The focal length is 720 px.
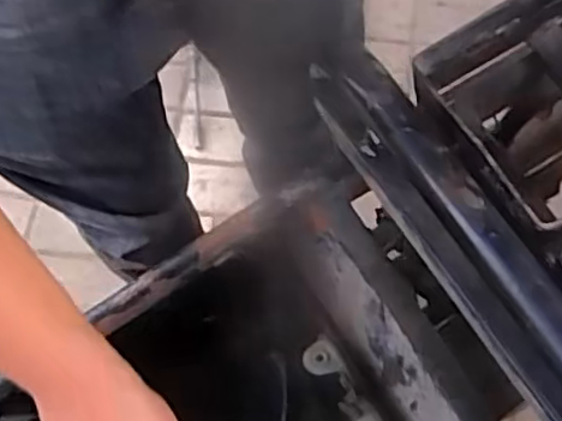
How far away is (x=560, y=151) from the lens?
2.717 feet

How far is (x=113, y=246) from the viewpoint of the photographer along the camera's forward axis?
75.6 centimetres

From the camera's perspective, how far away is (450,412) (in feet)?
1.289

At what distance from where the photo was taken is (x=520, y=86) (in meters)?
0.579

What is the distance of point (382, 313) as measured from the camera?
43.1 centimetres

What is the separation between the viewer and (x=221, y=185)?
4.221 feet

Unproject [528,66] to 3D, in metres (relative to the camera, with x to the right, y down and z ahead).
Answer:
(0.200, -0.115, 0.563)

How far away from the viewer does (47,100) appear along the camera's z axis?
21.76 inches

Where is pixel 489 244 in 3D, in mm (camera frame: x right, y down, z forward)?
(97, 16, 322)

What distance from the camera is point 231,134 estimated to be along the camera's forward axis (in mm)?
1297

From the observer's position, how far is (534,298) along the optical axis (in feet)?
1.012

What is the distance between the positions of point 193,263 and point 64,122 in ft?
0.597

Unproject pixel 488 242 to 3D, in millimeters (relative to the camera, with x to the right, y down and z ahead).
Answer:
(97, 15, 323)
